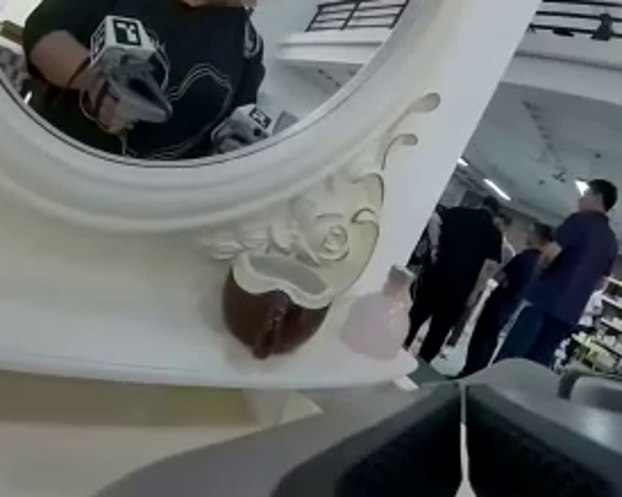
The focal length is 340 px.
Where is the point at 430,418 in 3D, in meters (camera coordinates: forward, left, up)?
(0.090, -0.030, -0.049)

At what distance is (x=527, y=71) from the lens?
2.173 metres

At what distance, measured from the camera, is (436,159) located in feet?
1.623

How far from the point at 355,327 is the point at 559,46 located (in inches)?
115.13

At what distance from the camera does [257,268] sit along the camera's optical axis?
0.347 metres

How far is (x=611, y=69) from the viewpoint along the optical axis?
164.2cm

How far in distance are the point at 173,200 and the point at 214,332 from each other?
120mm

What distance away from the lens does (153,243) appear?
0.330 metres

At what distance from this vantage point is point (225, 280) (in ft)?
1.152

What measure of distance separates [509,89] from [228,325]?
3112mm

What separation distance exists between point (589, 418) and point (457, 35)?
46.1cm

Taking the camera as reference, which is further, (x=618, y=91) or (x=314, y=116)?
(x=618, y=91)

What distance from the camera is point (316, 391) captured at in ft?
1.166

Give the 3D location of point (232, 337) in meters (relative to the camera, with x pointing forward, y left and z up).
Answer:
(0.336, 0.074, -0.081)

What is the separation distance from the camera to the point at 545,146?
3.209 m

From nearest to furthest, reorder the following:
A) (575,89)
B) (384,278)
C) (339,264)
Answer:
1. (339,264)
2. (384,278)
3. (575,89)

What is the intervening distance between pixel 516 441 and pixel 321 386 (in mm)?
270

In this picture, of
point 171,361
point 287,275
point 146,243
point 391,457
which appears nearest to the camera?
point 391,457

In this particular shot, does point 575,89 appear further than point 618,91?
Yes

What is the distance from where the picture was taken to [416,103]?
384mm

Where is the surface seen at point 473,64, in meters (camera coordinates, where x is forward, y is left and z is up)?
(0.436, -0.228, 0.285)

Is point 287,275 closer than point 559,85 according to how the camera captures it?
Yes

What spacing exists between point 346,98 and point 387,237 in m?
0.209
